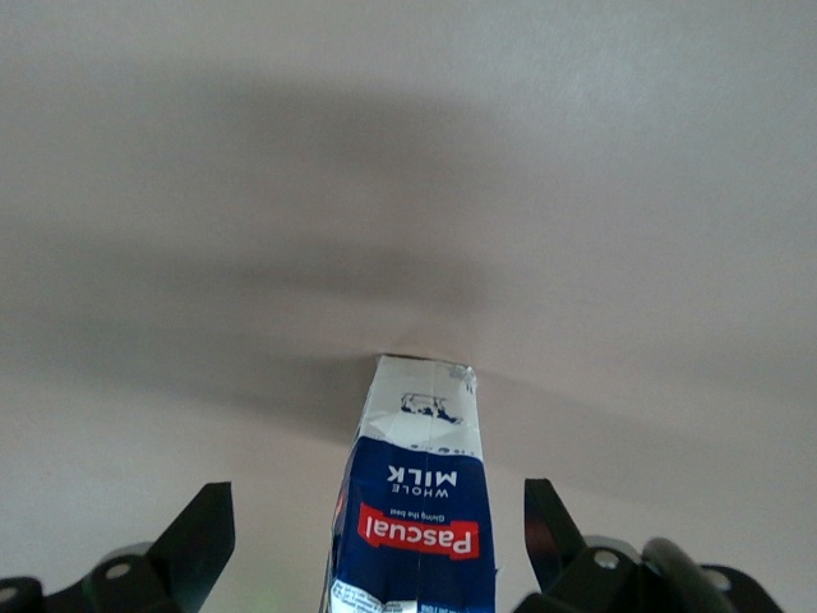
The lateral shift required before the jaws line up with the carton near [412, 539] is 12 mm to the right.
Going by the hand-eye camera, the hand must shift toward the carton down.
Looking down the gripper's axis, the fingertips are behind the carton by 51 mm.
